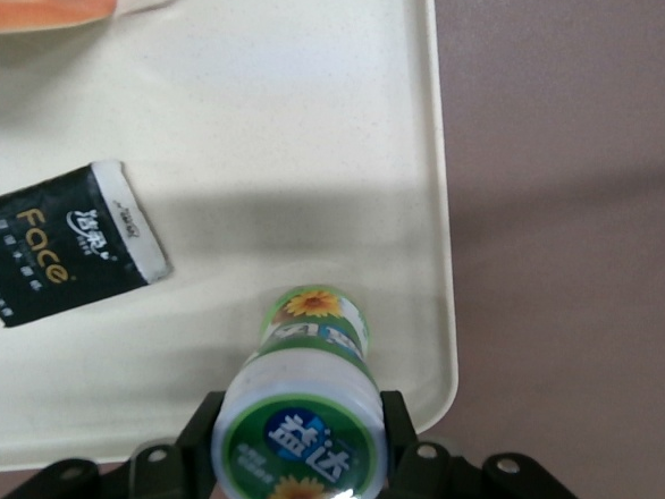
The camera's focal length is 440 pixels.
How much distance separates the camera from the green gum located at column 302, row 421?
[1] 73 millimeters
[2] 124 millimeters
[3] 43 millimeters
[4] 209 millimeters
[2] 124 millimeters
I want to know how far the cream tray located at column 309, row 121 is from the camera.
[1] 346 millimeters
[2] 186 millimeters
[2] 186 millimeters
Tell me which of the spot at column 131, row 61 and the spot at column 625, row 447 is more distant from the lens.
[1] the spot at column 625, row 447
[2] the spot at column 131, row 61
[1] the spot at column 625, row 447
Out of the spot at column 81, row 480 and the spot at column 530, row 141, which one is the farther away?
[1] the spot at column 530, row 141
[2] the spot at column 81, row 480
[1] the spot at column 530, row 141
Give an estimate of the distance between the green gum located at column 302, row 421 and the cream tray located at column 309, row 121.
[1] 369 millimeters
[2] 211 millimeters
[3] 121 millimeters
[3] 121 millimeters
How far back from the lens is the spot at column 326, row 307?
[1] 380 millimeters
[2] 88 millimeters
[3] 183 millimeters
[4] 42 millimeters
[3] 183 millimeters
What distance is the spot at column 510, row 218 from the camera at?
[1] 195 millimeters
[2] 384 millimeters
[1] 195 millimeters
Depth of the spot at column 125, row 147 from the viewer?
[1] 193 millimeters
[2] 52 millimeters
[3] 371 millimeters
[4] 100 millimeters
[1] 193 millimeters
